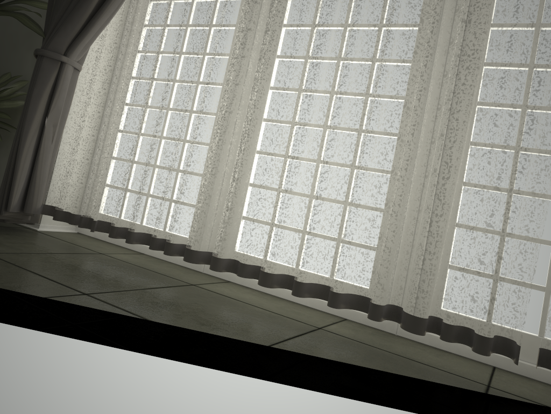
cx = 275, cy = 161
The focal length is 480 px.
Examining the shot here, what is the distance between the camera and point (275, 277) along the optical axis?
6.13 feet

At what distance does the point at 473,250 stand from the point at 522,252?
0.50 ft

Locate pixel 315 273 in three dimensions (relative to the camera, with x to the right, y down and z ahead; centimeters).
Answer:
(15, 43, 183)

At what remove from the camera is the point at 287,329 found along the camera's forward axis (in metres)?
1.67

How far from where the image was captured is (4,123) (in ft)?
9.09

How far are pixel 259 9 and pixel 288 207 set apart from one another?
91 cm

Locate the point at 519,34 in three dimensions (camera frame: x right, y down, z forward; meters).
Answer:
(0.83, -0.43, 1.62)

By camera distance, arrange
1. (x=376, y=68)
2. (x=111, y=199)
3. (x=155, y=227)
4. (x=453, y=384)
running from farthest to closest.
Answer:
(x=111, y=199) → (x=155, y=227) → (x=376, y=68) → (x=453, y=384)

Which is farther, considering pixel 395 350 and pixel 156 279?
pixel 156 279

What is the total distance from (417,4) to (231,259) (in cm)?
128

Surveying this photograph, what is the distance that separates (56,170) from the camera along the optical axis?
8.74 feet

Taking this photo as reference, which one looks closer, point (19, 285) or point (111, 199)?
point (19, 285)

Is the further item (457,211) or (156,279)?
(156,279)

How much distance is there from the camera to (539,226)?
152cm

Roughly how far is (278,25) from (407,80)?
611mm

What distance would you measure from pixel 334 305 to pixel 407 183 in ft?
1.69

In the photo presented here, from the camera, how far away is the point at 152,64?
248cm

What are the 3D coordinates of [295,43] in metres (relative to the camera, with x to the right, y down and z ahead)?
(0.08, -0.50, 2.03)

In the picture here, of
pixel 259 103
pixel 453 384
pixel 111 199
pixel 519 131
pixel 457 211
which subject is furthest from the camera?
pixel 111 199

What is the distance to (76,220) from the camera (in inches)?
97.8

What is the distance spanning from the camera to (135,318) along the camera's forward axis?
1.77m

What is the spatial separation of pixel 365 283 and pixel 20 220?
71.3 inches

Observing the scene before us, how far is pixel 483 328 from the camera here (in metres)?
1.48
